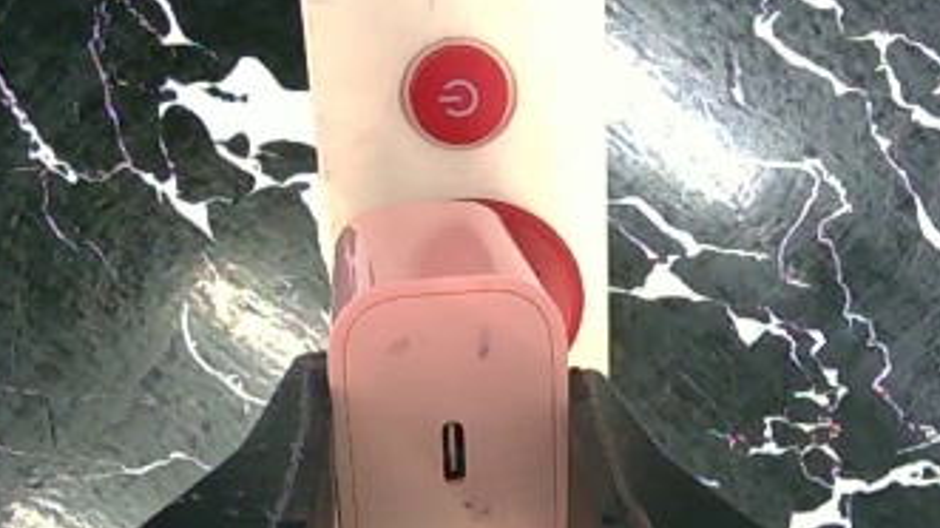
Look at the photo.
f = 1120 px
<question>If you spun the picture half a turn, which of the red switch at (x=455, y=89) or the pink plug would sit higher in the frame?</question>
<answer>the pink plug</answer>
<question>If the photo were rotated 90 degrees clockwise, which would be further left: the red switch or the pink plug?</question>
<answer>the pink plug</answer>
